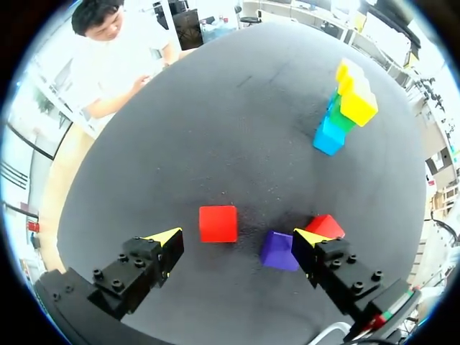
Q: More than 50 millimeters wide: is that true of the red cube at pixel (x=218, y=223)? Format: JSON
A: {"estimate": false}
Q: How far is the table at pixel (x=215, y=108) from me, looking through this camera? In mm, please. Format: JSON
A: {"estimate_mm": 190}
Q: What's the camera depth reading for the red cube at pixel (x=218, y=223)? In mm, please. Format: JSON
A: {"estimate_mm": 117}
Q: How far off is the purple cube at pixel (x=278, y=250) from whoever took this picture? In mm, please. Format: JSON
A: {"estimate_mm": 110}
